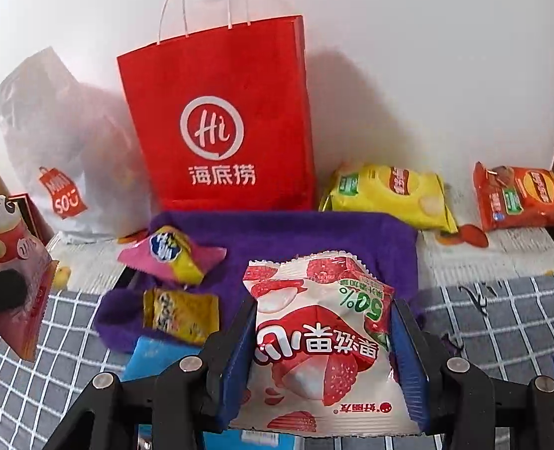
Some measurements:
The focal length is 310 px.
Operator: Tell me the distance from the viewpoint to the pink-yellow packet at (169,255). Use a full sentence.
Robot: The pink-yellow packet at (169,255) appears at a camera distance of 331 millimeters.
Operator: What is the depth value of the white lychee candy packet at (324,337)? Use a full sentence.
Robot: The white lychee candy packet at (324,337) sits 93 millimeters from the camera.
Operator: What is the distance between the camera and the purple towel at (299,232)? Use a full sentence.
Robot: The z-distance from the camera to the purple towel at (299,232) is 401 millimeters.
Operator: What depth would a depth sensor at the camera report for pixel (172,112)? Tell me briefly.
Robot: Along the camera's viewing axis, pixel (172,112) is 346 millimeters out.
Operator: Order the yellow packet at (179,315) and the red paper bag at (229,128) by distance to the camera: which is closest? Use a full sentence.
Robot: Weighing the yellow packet at (179,315) against the red paper bag at (229,128) for camera distance, the nearer is the yellow packet.
Operator: Compute the norm of the vector from pixel (466,319) to the pink-yellow packet at (169,255). Use a full sentence.
Robot: distance from pixel (466,319) to the pink-yellow packet at (169,255) is roughly 330 millimeters
